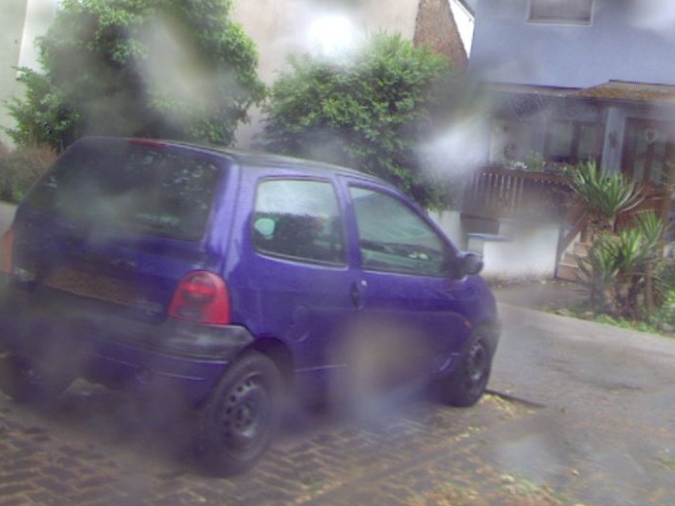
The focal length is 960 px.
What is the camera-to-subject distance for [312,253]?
5084 millimetres

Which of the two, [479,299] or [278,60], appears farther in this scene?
[278,60]

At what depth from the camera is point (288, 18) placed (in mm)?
22170

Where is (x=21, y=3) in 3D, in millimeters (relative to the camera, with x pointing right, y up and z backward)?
(-8458, 6507, -26269)

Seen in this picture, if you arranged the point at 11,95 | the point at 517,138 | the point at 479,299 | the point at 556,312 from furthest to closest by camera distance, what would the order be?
1. the point at 11,95
2. the point at 517,138
3. the point at 556,312
4. the point at 479,299

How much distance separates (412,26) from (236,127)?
4741 millimetres

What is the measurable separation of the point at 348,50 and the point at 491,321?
40.5ft

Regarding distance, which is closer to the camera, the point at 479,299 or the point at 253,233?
the point at 253,233

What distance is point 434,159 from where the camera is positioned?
1730 centimetres

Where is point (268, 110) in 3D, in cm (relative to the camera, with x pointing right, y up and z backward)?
(-132, 268, -1871)

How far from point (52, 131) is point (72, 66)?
3.59 meters

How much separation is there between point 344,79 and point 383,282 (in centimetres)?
1257

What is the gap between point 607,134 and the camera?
18.9 meters

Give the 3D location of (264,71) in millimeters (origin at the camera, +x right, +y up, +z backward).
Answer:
(-1682, 4100, -22450)

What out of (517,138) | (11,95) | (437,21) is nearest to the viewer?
(517,138)

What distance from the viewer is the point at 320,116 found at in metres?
17.4

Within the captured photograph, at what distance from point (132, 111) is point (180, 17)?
9.30ft

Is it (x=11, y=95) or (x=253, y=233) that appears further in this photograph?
(x=11, y=95)

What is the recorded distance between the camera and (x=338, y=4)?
21.5 metres

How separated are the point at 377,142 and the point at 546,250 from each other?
3.90 meters

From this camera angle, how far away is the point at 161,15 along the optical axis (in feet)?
57.0

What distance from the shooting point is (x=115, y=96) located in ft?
66.2

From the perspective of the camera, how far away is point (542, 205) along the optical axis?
1758cm
